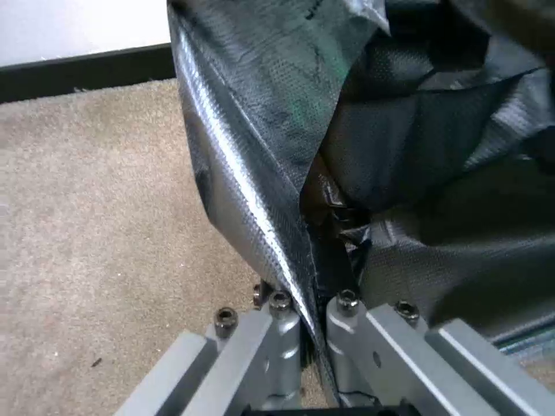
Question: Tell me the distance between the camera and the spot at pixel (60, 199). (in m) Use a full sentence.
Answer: By my estimate, the spot at pixel (60, 199) is 0.432 m from the camera.

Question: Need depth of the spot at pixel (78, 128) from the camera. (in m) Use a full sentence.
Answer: From the viewpoint of this photo, the spot at pixel (78, 128) is 0.498 m away.

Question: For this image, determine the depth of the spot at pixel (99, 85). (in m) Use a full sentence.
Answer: The distance between the lens and the spot at pixel (99, 85) is 0.533 m.

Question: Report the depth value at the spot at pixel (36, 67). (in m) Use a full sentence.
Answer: From where the picture was taken, the spot at pixel (36, 67) is about 0.497 m away.

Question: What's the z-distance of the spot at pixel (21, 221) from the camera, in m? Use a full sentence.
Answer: From the lens, the spot at pixel (21, 221) is about 0.416 m away.

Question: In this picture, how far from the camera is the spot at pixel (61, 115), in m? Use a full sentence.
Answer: The distance from the camera to the spot at pixel (61, 115) comes out to 0.511 m.

